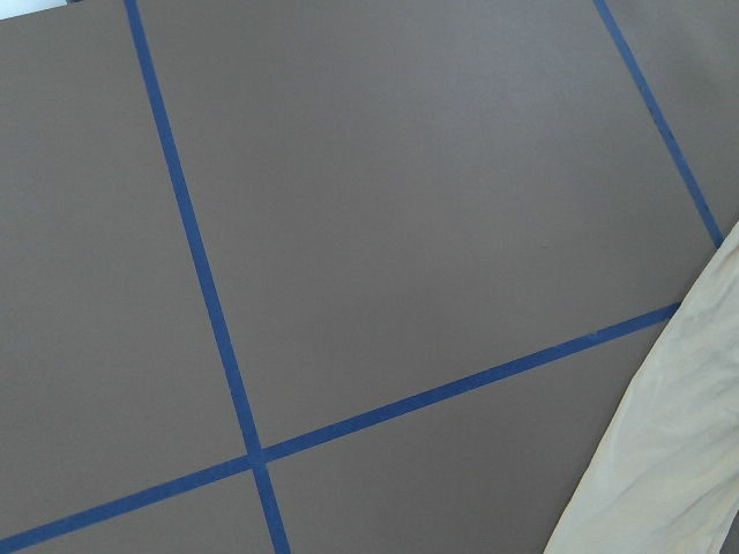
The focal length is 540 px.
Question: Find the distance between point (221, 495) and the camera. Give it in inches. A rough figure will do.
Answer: 14

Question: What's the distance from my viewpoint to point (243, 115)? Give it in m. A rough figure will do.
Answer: 0.43

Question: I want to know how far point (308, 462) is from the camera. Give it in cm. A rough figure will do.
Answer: 37

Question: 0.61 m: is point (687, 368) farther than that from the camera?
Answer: no

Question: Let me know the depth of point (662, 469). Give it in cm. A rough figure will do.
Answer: 39

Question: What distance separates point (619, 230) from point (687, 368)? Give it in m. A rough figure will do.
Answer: 0.12

